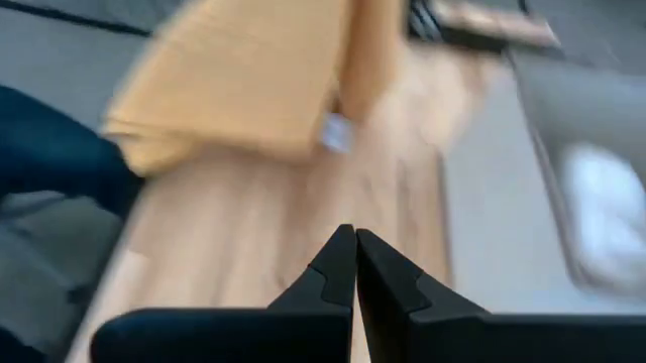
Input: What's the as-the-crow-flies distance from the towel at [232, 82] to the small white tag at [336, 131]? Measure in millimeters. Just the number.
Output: 212
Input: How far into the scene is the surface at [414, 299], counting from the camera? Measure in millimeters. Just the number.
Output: 61
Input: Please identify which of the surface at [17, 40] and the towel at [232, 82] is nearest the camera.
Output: towel at [232, 82]
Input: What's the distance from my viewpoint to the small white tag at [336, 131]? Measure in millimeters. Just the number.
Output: 559
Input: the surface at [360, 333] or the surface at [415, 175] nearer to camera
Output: surface at [360, 333]
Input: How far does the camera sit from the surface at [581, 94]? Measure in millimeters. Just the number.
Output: 422
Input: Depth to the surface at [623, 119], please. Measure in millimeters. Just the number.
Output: 446
